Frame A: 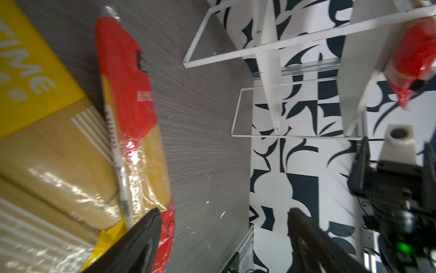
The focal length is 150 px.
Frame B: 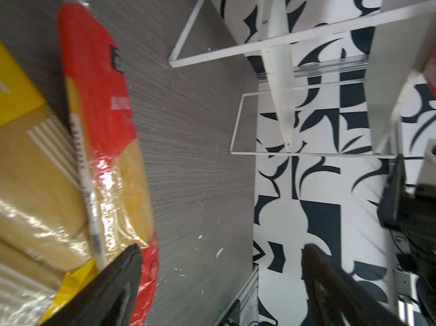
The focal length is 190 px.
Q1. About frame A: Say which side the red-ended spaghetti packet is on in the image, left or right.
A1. left

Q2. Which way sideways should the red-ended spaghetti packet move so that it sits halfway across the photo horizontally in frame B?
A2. right

